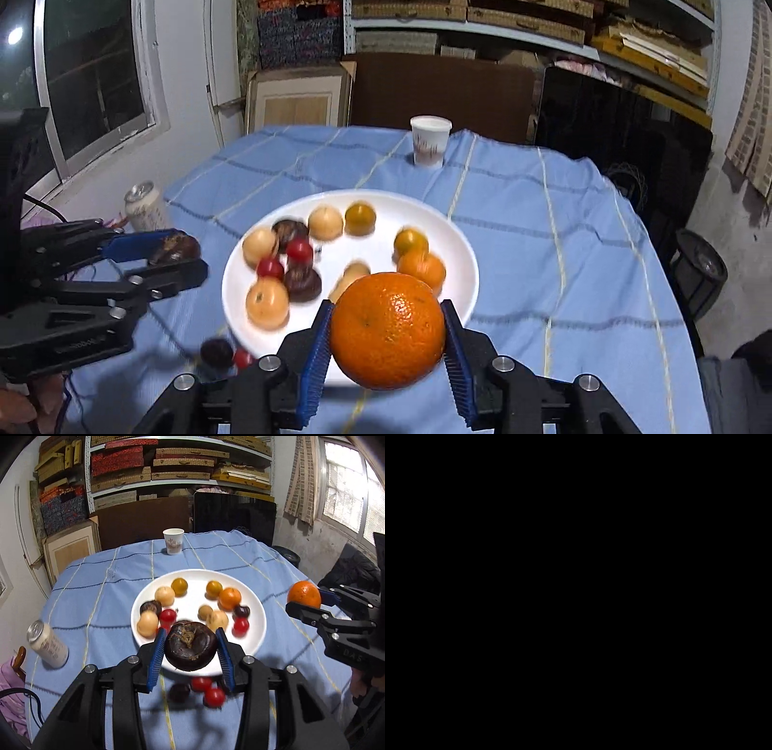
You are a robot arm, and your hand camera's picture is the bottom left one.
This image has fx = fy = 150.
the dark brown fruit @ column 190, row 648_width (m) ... 0.038
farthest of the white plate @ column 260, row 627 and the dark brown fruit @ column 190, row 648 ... white plate
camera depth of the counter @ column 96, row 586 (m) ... 0.376
